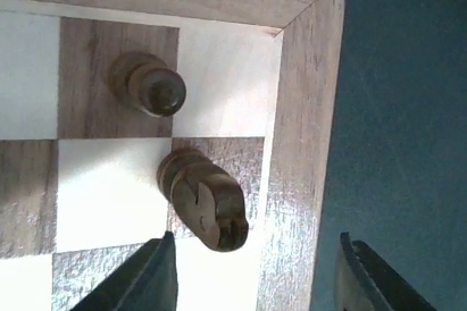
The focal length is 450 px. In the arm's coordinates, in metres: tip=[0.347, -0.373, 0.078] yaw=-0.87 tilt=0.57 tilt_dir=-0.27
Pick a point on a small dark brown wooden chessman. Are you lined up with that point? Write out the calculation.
Small dark brown wooden chessman: pixel (206, 196)
Where the gripper would land: (247, 252)
Error right in the image ≈ -0.007 m
Error up in the image ≈ 0.013 m
Image right, in the arm's axes = (cos(yaw), sin(yaw)) = (cos(-0.87), sin(-0.87)) = (0.645, -0.764)
Image up, in the arm's axes = (-sin(yaw), cos(yaw)) = (0.764, 0.645)
Move = error right × image right + error up × image up = -0.007 × (0.645, -0.764) + 0.013 × (0.764, 0.645) = (0.005, 0.014) m
Goal = tip + move = (0.347, -0.373) + (0.005, 0.014) = (0.352, -0.359) m
Distance to move = √(0.005² + 0.014²) = 0.015 m
Lined up (within 0.02 m)? 0.015 < 0.02, so yes
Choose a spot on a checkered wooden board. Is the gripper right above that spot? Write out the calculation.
Checkered wooden board: pixel (24, 193)
Where the gripper would land: (247, 252)
Error right in the image ≈ -0.044 m
Error up in the image ≈ 0.010 m
Image right, in the arm's axes = (cos(yaw), sin(yaw)) = (cos(-0.87), sin(-0.87)) = (0.645, -0.764)
Image up, in the arm's axes = (-sin(yaw), cos(yaw)) = (0.764, 0.645)
Move = error right × image right + error up × image up = -0.044 × (0.645, -0.764) + 0.010 × (0.764, 0.645) = (-0.021, 0.040) m
Goal = tip + move = (0.347, -0.373) + (-0.021, 0.040) = (0.326, -0.333) m
Distance to move = √((-0.021)² + 0.040²) = 0.045 m
Lined up (within 0.02 m)? 0.045 ≥ 0.02, so no
